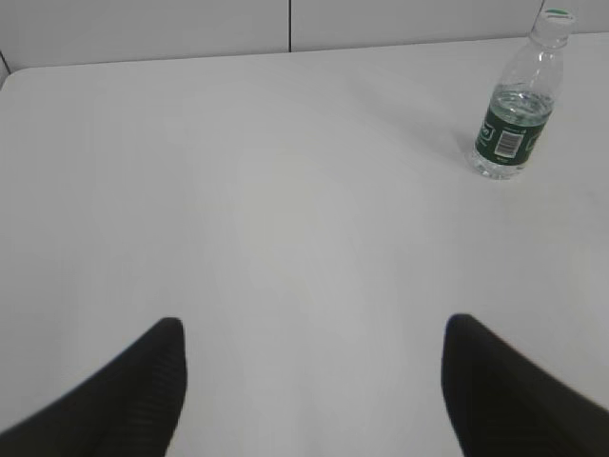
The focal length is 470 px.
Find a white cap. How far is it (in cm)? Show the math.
Position in the image: (555, 24)
Opposite edges: (537, 18), (569, 34)
Size in the image = √((569 − 537)² + (34 − 18)²) = 36 px
True size ≈ 3.2 cm
Depth = focal length × true size ÷ size in the image = 470 × 3.2 ÷ 36 = 41.8 cm
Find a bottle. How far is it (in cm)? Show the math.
Position in the image: (525, 94)
Opposite edges: (500, 80), (552, 106)
Size in the image = √((552 − 500)² + (106 − 80)²) = 58 px
True size ≈ 5.6 cm
Depth = focal length × true size ÷ size in the image = 470 × 5.6 ÷ 58 = 45.4 cm
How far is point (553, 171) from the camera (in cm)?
52.9
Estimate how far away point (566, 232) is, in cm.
46.6
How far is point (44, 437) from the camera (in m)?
0.070
